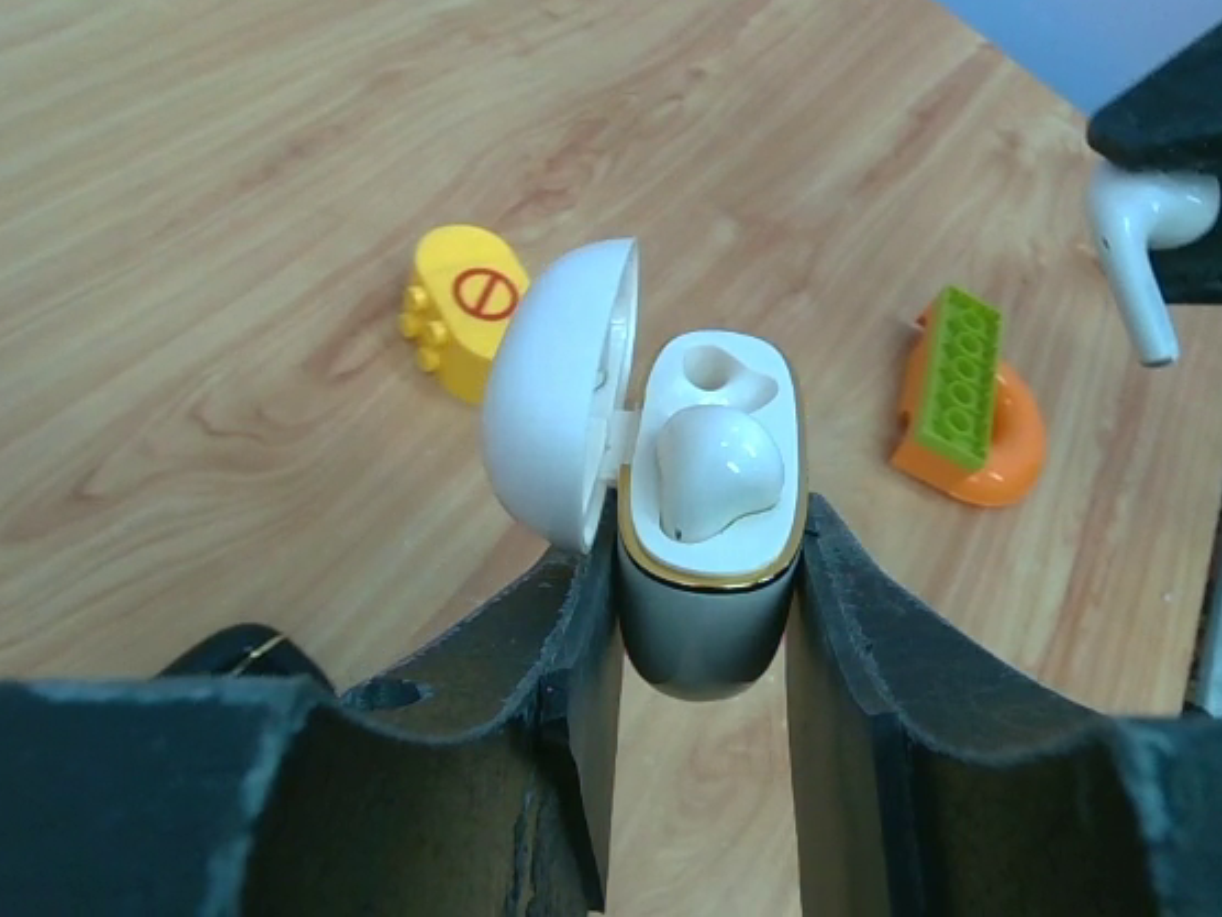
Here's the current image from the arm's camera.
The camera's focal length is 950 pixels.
**Question:** distance from camera to the seated earbud at pixel 719,456 (centimetres)? Roughly is fine.
**Answer:** 11

**Question:** depth from camera for the charging case
(in centimetres) Roughly is fine.
**Answer:** 10

